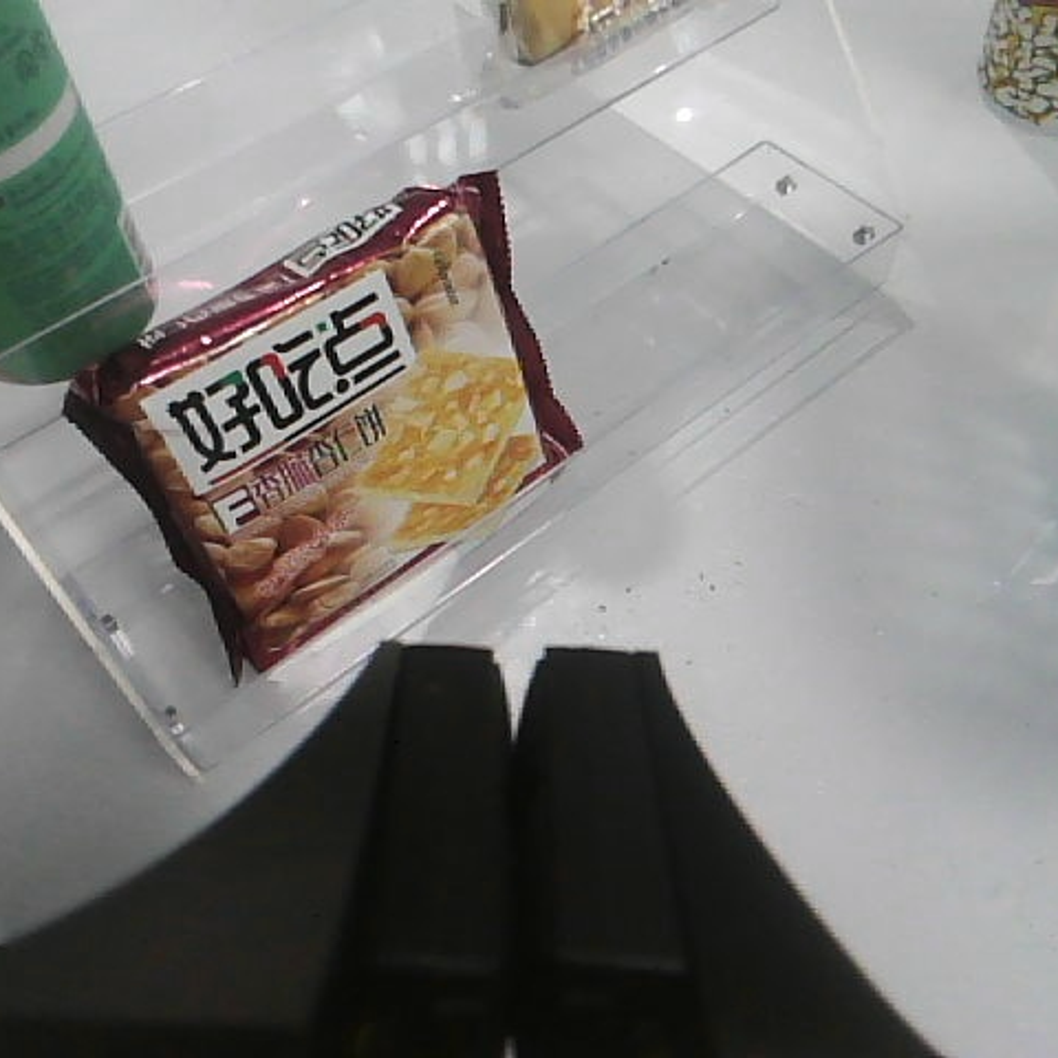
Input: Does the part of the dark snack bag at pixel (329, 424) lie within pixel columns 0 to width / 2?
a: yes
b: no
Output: a
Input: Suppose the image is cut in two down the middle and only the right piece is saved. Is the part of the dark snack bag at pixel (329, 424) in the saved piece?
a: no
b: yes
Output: a
